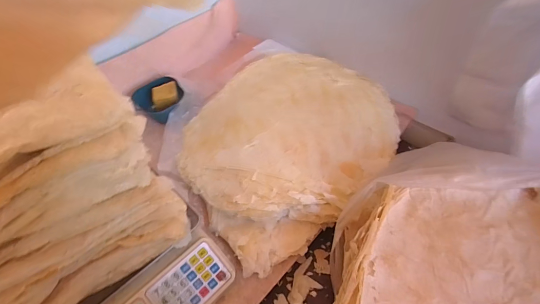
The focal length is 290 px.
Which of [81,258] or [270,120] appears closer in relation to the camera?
[81,258]

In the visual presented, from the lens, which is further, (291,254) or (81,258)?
(291,254)

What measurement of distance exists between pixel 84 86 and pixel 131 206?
17.0 cm

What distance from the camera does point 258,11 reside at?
1.014 metres

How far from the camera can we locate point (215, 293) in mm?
500

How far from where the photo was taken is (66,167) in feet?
1.047

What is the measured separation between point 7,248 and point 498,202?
772 mm

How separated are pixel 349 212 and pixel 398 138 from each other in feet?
0.910

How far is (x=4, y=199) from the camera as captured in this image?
0.986 feet

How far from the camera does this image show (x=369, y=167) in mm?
670

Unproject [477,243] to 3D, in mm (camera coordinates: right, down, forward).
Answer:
(374, 164, 528)

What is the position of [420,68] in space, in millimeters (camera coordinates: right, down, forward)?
(415, -231, 811)

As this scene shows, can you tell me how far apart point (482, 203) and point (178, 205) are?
55.3cm

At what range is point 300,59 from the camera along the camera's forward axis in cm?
83.7

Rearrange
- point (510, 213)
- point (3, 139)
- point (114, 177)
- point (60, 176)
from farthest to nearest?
point (510, 213), point (114, 177), point (60, 176), point (3, 139)

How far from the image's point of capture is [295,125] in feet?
2.298

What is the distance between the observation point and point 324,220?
589 mm

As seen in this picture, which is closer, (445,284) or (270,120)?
(445,284)

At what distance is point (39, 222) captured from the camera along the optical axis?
0.337m

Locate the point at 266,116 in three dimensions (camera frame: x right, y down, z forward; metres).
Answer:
(-0.008, -0.090, 0.742)

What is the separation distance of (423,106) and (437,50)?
0.149 metres

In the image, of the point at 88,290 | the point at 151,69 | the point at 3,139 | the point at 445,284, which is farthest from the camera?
the point at 151,69

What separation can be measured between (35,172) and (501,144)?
2.758ft
